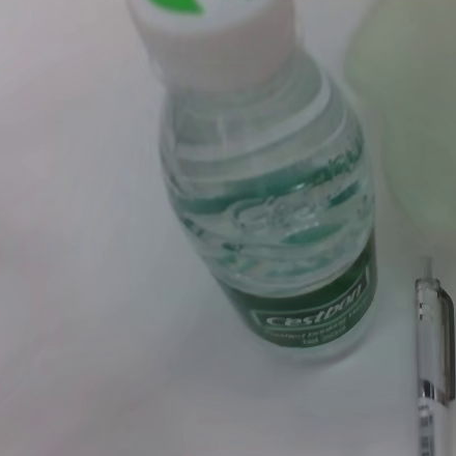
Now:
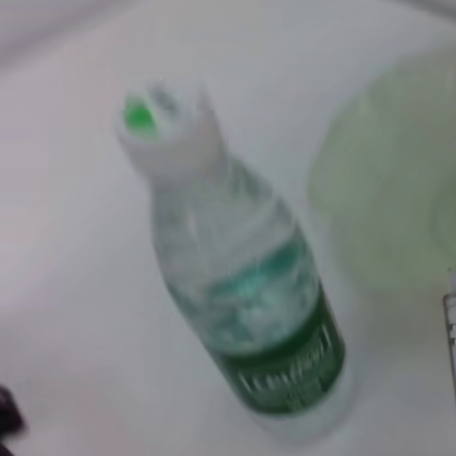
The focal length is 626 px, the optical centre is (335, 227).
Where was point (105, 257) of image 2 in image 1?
[51, 26]
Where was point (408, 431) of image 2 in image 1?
[413, 357]
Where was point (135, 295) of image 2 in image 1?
[87, 92]
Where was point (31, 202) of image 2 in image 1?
out of view
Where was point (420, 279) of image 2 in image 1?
out of view
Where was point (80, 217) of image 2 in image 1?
out of view
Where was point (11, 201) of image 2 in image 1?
out of view
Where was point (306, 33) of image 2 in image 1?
out of view
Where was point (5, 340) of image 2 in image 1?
out of view
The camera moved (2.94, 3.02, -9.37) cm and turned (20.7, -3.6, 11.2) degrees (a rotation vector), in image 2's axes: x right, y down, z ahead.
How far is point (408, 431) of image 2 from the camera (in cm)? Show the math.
Same point in image 1: (413, 357)
Lens distortion: small
Corrected for the turn = (413, 357) rotated by (-20.7, 3.6, -11.2) degrees = (521, 600)
Disparity in y = 600 - 431 = 169 px
Pixels from centre = 600 - 227 = 373 px
Depth = (focal length * move down - pixels from centre * move ahead) / disparity = (626 * 3.02 - 373 * (-9.37)) / 169 = (1890.52 - (-3495.01)) / 169 = 5385.53 / 169 = 31.9 cm
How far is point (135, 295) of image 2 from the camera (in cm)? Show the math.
Same point in image 1: (87, 92)
Lens distortion: small
Corrected for the turn = (87, 92) rotated by (-20.7, 3.6, -11.2) degrees = (132, 366)
Disparity in y = 366 - 295 = 71 px
Pixels from centre = 366 - 227 = 139 px
Depth = (focal length * move down - pixels from centre * move ahead) / disparity = (626 * 3.02 - 139 * (-9.37)) / 71 = (1890.52 - (-1302.43)) / 71 = 3192.95 / 71 = 45.0 cm
